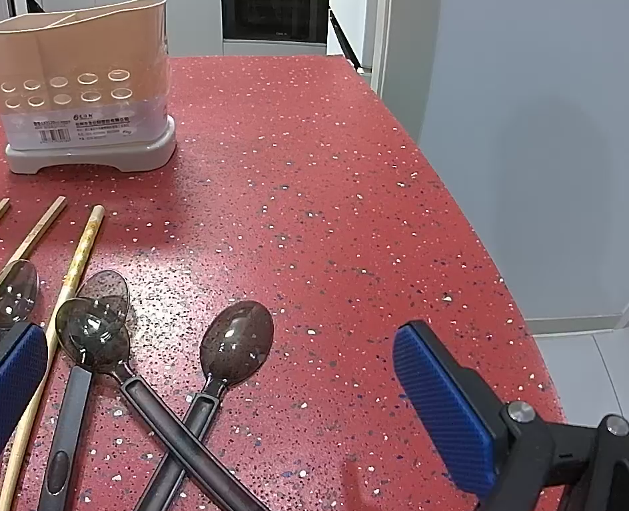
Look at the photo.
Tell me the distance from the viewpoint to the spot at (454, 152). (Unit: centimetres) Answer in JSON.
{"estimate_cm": 60.0}

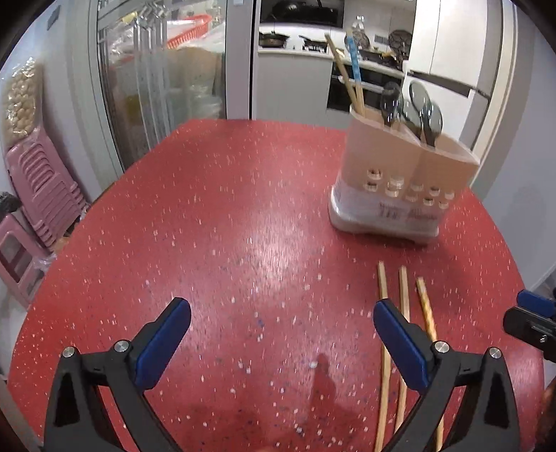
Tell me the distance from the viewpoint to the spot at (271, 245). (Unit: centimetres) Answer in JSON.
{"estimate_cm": 23.1}

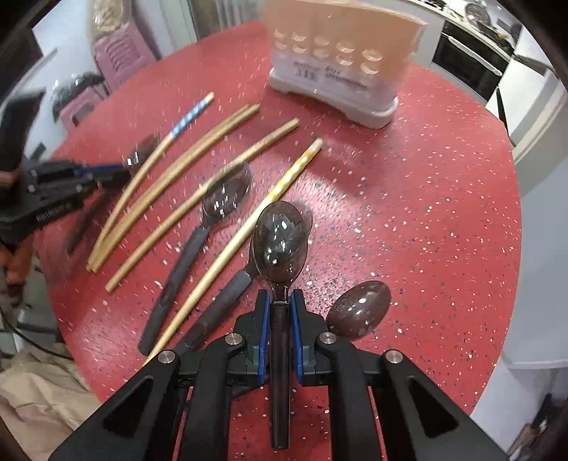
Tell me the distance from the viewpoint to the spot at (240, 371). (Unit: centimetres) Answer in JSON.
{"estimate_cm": 6.4}

